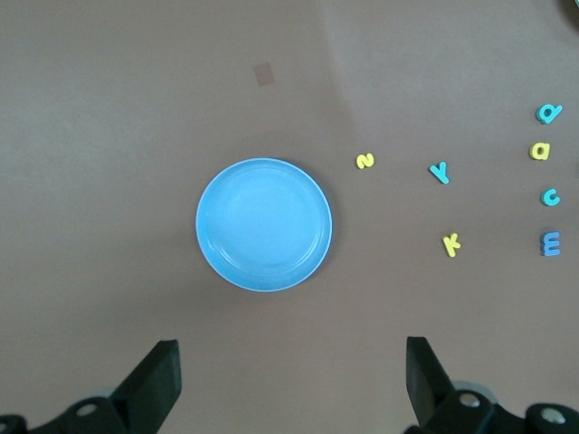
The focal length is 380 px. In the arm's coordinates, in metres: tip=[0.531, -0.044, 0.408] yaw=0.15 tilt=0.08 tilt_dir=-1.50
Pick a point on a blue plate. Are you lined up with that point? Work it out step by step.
Blue plate: pixel (264, 214)
Where the gripper would land: (314, 197)
Gap right in the picture ≈ -0.074 m
Gap up in the picture ≈ -0.023 m
Picture right, in the arm's axes = (cos(yaw), sin(yaw)) = (cos(0.15), sin(0.15)) = (0.989, 0.149)
Picture up, in the arm's axes = (-sin(yaw), cos(yaw)) = (-0.149, 0.989)
Move = gap right × picture right + gap up × picture up = -0.074 × (0.989, 0.149) + (-0.023) × (-0.149, 0.989) = (-0.070, -0.034) m
Goal = tip + move = (0.531, -0.044) + (-0.070, -0.034) = (0.461, -0.078) m
Length of the move = √((-0.070)² + (-0.034)²) = 0.078 m
Lined up (within 0.02 m)? 0.078 ≥ 0.02, so no
